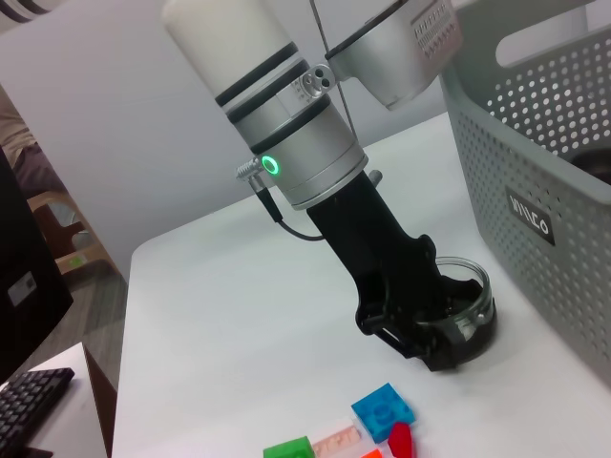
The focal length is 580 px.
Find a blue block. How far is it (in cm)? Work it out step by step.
Pixel: (383, 409)
Edge pixels: (363, 425), (403, 400)
Apparent size = sqrt((403 - 363)^2 + (425 - 400)^2) = 47 px
Real size: about 3.1 cm
Depth = focal length * real size / apparent size = 580 * 3.1 / 47 = 38.3 cm
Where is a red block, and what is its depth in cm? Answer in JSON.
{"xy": [397, 436], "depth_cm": 36.3}
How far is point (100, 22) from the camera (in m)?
0.702
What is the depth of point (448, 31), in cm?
34.9
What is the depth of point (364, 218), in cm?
35.0
